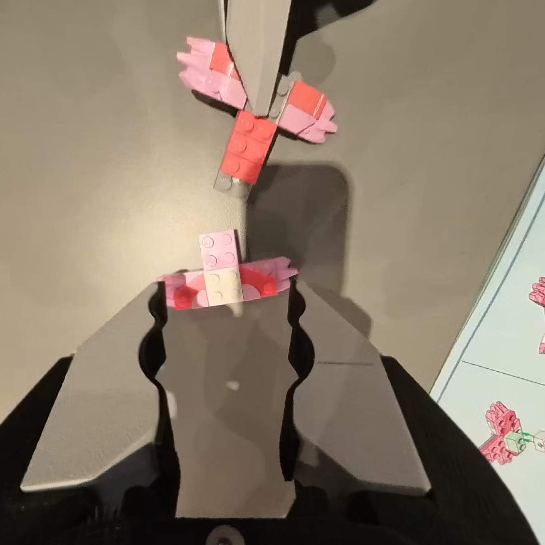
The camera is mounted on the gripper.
Question: What is the direct line distance between point column 234, row 357 and point column 19, row 291? Answer in centimetres.
Answer: 11.4 centimetres

Question: What is the direct line distance between point column 133, row 149 and point column 237, row 366? Answer in centimetres.
Answer: 11.6 centimetres

Question: What is the direct line distance between point column 113, row 354 and point column 314, row 65? Answer in centimetres.
Answer: 14.5 centimetres

Question: Under 5 centimetres from the camera, point column 113, row 354? (yes/no)
Answer: no

Question: I want to know how far point column 133, row 149 is from the camera. Answer in centimetres.
Answer: 15.4 centimetres

Question: quick check: point column 237, row 366 or point column 514, row 490 closer to cam?
Answer: point column 237, row 366

